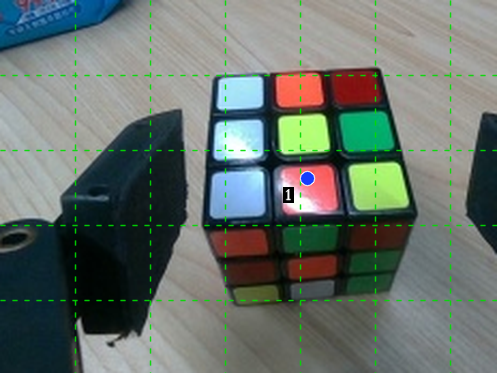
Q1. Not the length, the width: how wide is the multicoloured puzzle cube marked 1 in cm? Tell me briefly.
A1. The real width of the multicoloured puzzle cube marked 1 is roughly 5.4 cm.

